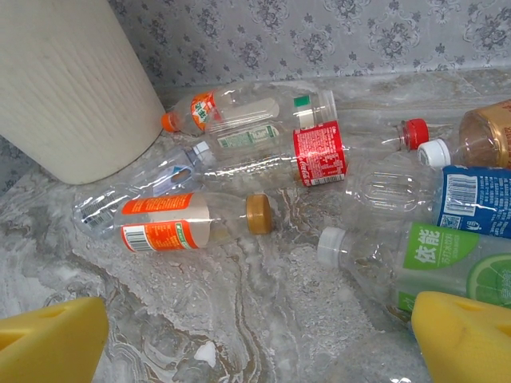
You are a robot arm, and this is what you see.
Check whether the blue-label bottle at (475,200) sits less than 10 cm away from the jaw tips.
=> No.
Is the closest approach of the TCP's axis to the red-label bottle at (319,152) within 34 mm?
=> No.
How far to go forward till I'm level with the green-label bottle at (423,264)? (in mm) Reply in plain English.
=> Depth-wise, along the approach, the green-label bottle at (423,264) lies in front of the fingers by 92 mm.
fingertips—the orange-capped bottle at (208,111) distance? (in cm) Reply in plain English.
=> The straight-line distance between the gripper tips and the orange-capped bottle at (208,111) is 38.3 cm.
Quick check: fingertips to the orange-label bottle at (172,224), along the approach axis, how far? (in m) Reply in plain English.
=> The along-axis distance from the fingertips to the orange-label bottle at (172,224) works out to 0.191 m.
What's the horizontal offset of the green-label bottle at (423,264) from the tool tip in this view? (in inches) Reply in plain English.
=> The arm's lateral step to align the jaws with the green-label bottle at (423,264) is 4.2 in to the right.
